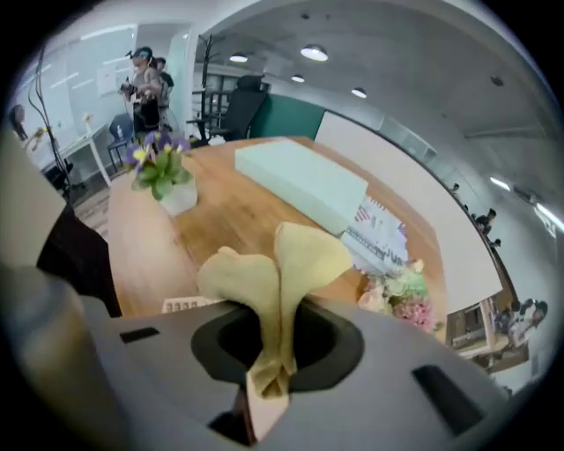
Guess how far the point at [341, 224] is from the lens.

27.0 cm.

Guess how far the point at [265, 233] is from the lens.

25.7 cm.

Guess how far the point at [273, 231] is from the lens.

26.5 cm.

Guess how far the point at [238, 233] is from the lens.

24.3 cm.

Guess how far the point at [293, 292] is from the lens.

9.2 cm.

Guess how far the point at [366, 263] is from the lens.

24.2 cm.

